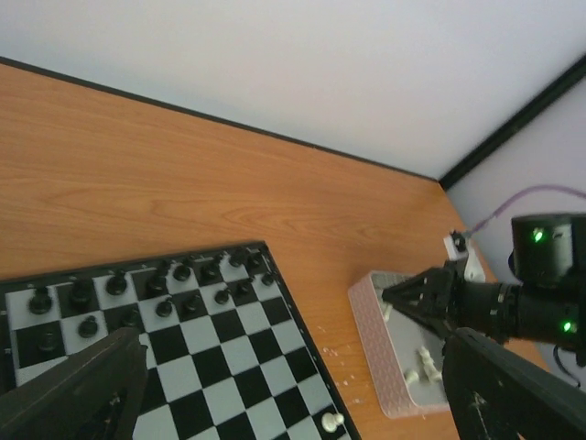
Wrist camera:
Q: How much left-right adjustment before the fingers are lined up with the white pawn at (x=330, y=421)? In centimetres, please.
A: 3.7 centimetres to the right.
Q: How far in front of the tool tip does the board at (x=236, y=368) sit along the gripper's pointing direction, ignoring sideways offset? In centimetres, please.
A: 18.2 centimetres.
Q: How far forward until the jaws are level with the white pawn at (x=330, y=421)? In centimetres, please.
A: 16.6 centimetres.
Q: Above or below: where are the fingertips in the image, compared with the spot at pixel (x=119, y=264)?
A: Below.
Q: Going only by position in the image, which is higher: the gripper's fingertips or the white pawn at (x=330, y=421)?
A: The gripper's fingertips.
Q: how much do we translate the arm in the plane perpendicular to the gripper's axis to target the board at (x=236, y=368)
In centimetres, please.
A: 5.5 centimetres to the left / 20.3 centimetres down.
